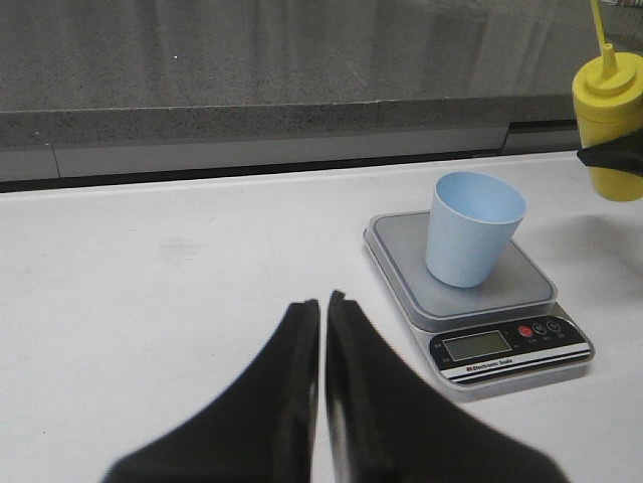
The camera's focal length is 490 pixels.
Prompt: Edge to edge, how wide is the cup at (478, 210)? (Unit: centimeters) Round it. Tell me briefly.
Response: Measured across, the cup at (478, 210) comes to 6 centimeters.

